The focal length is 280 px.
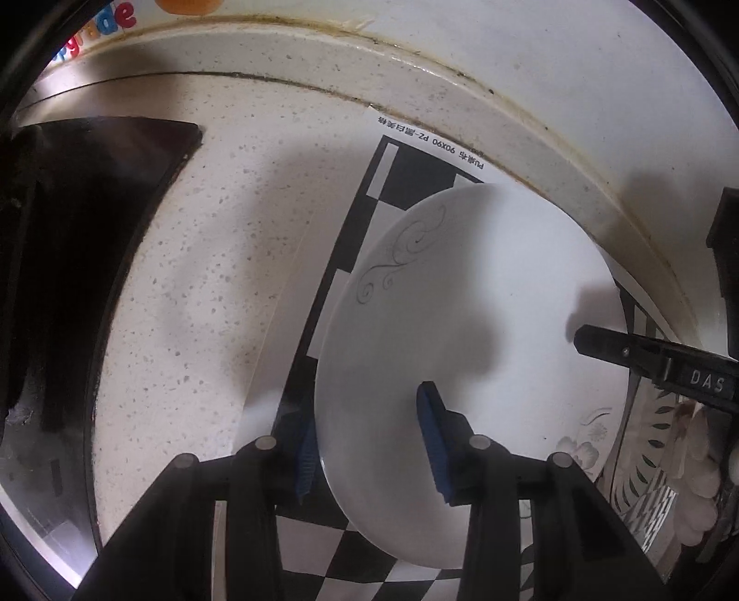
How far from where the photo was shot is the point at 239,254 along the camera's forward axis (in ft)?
0.456

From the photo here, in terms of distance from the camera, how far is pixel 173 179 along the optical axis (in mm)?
135

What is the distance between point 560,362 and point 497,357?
0.051 meters

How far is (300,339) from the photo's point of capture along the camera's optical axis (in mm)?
141

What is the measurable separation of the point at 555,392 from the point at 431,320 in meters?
0.102

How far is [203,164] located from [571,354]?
0.872ft

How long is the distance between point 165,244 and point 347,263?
110mm

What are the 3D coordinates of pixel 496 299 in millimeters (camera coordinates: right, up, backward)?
(67, 6, -137)

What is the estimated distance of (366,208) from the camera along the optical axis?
155 mm

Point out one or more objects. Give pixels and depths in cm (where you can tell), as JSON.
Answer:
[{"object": "black stove", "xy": [92, 208]}, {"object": "white plate", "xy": [462, 324], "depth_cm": 13.5}]

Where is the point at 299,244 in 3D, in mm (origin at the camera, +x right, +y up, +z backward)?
(-38, 36, -147)

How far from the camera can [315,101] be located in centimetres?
14.7

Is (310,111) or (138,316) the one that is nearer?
(138,316)

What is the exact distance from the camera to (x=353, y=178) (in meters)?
0.154

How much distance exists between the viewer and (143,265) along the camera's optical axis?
12.4cm

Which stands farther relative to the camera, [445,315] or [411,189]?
[411,189]

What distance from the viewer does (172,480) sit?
4.9 cm
